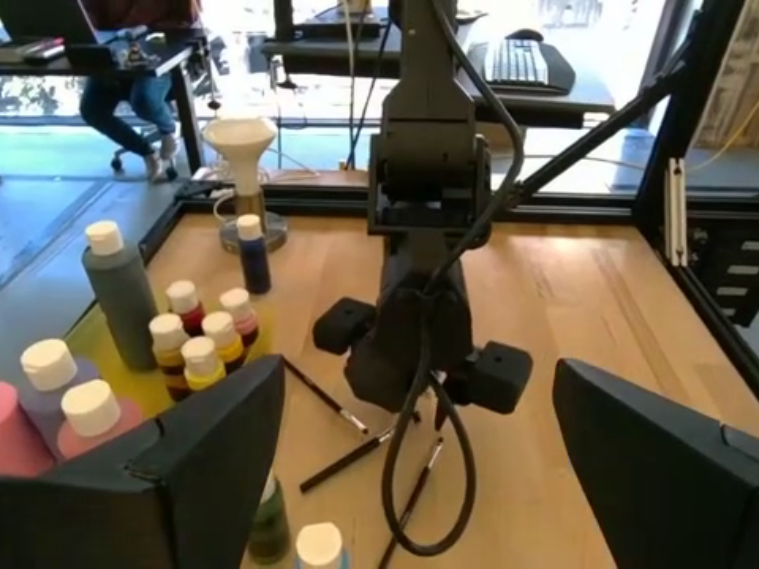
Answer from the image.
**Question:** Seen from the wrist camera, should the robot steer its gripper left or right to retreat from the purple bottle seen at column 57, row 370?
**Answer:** Right.

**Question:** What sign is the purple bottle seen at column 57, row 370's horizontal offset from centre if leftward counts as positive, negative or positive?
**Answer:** Positive.

